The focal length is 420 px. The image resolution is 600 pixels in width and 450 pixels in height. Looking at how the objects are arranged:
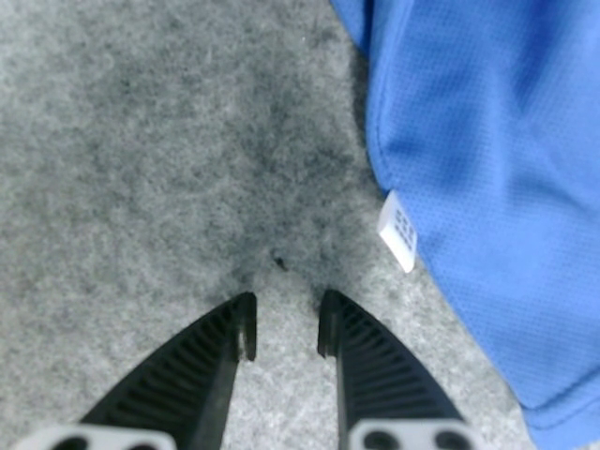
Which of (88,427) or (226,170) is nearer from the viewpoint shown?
(88,427)

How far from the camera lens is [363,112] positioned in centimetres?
11.9

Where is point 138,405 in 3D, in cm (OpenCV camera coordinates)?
(-3.2, 3.4, 8.0)

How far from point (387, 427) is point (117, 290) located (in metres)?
0.084

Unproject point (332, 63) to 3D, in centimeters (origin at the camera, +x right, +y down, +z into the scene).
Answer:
(0.7, -4.5, 11.7)

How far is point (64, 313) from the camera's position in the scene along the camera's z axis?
120mm

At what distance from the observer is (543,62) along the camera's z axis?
0.114m

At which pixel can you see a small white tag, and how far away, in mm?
[399, 231], 112 mm

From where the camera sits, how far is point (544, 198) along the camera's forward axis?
11.8cm

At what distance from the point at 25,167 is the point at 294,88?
77 millimetres

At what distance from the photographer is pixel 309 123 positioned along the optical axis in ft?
0.388

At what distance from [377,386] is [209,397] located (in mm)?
34

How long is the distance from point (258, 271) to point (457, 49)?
0.082m

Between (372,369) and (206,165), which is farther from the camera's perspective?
(206,165)

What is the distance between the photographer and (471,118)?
0.115m

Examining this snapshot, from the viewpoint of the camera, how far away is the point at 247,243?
0.120 metres

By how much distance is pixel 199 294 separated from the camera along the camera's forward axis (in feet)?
0.396
